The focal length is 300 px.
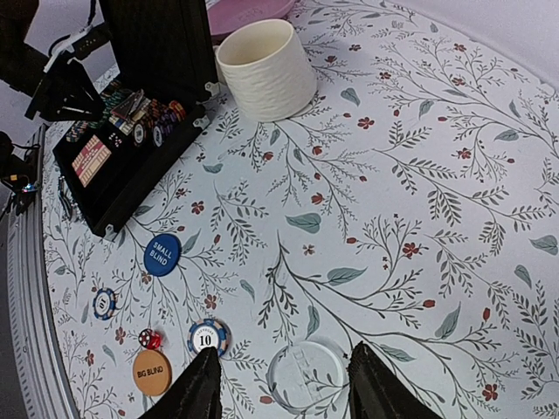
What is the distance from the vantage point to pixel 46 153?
52.9 centimetres

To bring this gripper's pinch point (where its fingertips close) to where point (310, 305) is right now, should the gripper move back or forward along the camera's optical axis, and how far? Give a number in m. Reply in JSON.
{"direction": "forward", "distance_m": 0.141}

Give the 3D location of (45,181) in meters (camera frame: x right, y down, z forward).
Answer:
(-0.475, -0.053, 0.472)

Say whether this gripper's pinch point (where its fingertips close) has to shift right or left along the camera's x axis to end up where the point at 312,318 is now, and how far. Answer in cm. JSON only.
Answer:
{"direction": "right", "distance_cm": 2.4}

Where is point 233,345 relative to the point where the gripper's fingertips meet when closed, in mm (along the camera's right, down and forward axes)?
(-42, 67, 143)

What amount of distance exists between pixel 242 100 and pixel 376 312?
25.3 centimetres

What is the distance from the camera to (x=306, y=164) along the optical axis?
29.6cm

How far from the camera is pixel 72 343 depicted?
28.6cm

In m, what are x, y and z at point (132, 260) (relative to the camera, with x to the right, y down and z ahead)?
(-0.171, 0.061, 0.311)

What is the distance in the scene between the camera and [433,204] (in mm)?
238

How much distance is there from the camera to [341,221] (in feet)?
0.848

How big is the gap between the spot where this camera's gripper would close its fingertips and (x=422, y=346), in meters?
0.155

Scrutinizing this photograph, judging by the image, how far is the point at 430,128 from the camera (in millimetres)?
270

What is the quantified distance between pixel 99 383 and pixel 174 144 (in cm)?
30.0

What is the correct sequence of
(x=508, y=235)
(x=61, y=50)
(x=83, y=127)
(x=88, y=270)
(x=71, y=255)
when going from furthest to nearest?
1. (x=83, y=127)
2. (x=71, y=255)
3. (x=88, y=270)
4. (x=61, y=50)
5. (x=508, y=235)

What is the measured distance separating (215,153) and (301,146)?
105 mm

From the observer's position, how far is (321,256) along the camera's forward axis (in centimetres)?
25.0

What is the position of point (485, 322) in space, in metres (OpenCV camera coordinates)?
(0.159, 0.090, 0.183)

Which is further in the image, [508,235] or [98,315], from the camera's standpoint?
[98,315]

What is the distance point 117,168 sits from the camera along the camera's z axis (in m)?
0.372

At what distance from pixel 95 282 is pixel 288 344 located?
0.255 metres

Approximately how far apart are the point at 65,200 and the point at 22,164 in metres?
0.238

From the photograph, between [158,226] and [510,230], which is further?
[158,226]

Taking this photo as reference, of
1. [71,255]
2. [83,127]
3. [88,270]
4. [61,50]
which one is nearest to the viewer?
[61,50]

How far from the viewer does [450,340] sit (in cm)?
18.7

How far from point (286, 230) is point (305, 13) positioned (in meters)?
0.393

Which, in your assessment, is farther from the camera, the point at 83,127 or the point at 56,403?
the point at 83,127
